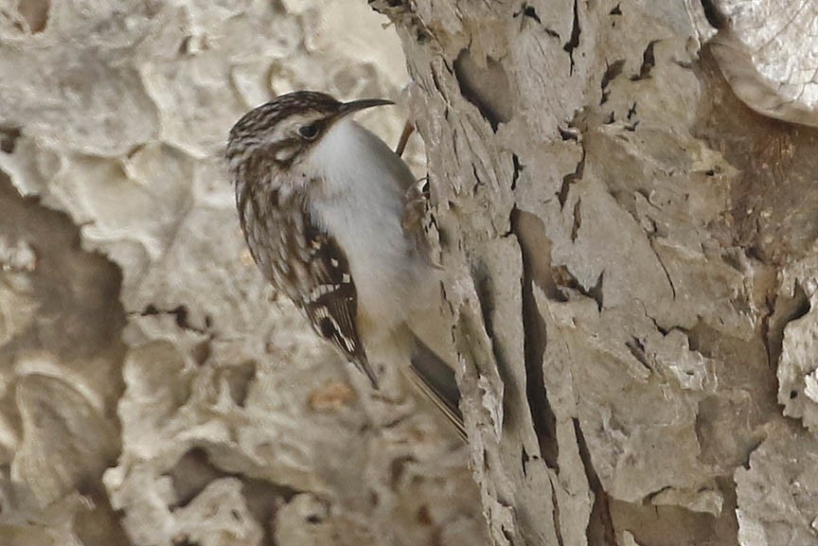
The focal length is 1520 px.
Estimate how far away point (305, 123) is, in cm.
40.5
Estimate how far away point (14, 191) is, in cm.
45.9
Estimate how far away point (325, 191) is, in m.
0.41
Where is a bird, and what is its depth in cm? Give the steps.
Pixel: (342, 236)
Opposite edges: (268, 102), (461, 437)
Size in the image = sqrt((461 - 268)^2 + (437 - 102)^2) = 387 px
True size: about 10.6 cm
Distance from the camera = focal length * true size / size in the image = 1520 * 10.6 / 387 = 41.6 cm
